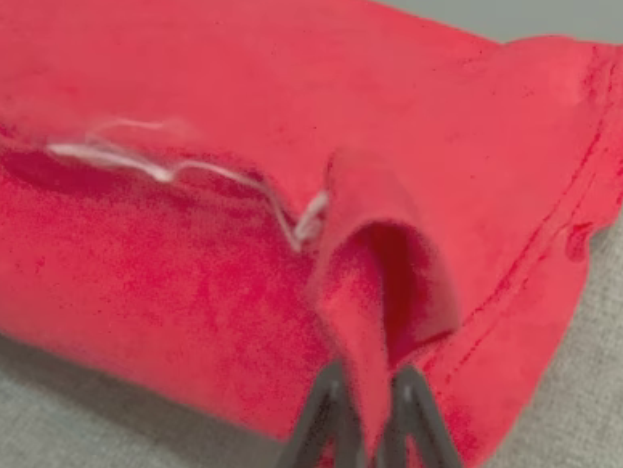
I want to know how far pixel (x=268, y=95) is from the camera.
~220 mm.
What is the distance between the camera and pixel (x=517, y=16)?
~489 mm.
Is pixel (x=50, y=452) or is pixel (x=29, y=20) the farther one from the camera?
Pixel (x=29, y=20).
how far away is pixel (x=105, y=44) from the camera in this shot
~241 mm.
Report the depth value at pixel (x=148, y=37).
~243 mm.
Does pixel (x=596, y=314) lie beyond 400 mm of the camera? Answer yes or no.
No.
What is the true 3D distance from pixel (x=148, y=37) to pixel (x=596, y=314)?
~152 mm.
